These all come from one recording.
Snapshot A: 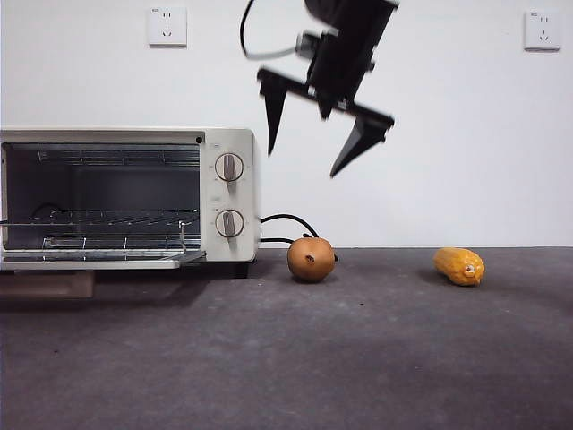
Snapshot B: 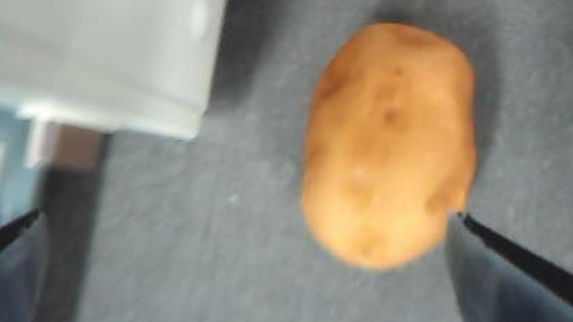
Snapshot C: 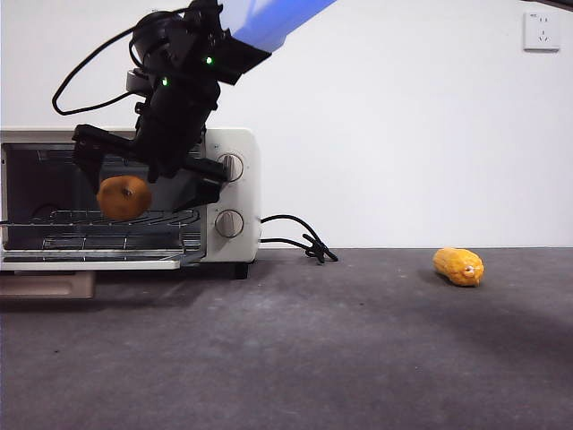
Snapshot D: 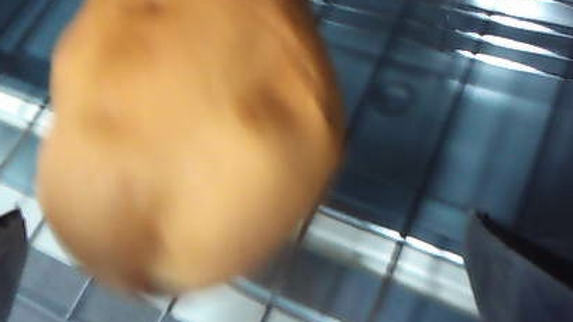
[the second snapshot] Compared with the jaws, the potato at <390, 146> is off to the right.
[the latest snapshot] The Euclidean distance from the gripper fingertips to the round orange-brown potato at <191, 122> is 1 inch.
